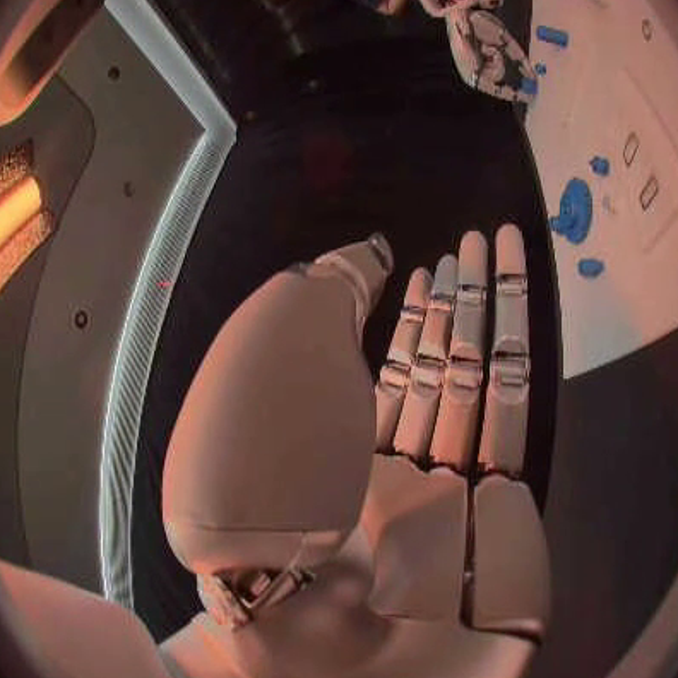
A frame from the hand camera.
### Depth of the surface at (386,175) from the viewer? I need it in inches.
30.5

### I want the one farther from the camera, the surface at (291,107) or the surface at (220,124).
surface at (220,124)

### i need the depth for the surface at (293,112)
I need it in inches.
46.0

